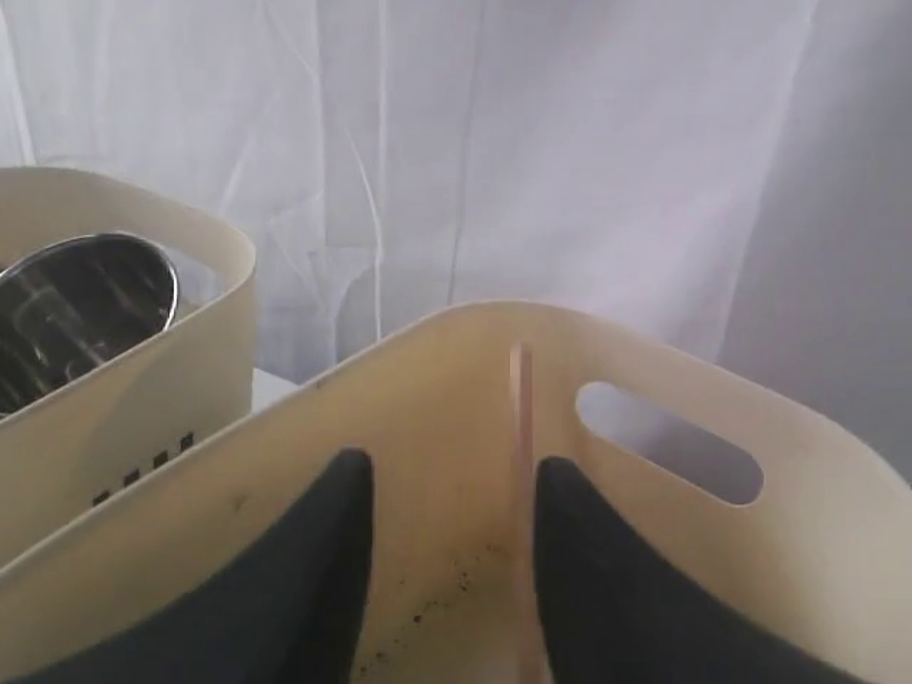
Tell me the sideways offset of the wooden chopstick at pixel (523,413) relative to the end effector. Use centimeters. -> For the wooden chopstick at pixel (523,413): 3.3 cm right.
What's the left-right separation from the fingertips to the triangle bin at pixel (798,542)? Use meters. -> From here, 0.123 m right.
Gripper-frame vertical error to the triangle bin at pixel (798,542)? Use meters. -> For the arm to point straight at the triangle bin at pixel (798,542), its up/down shift in the gripper's own frame is 0.090 m down.
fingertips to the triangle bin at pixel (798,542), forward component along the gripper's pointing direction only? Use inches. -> Something like 4.0 in.
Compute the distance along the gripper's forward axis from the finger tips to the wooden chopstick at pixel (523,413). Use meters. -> Roughly 0.171 m.
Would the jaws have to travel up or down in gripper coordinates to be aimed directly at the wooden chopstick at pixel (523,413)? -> In the end effector's frame, the vertical direction toward the wooden chopstick at pixel (523,413) is down.
